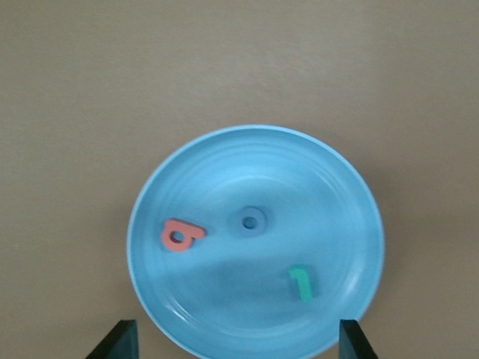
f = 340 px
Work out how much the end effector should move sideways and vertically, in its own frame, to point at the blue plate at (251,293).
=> right: 0.002 metres, then down: 0.029 metres
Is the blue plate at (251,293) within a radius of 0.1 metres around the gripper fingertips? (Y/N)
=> N
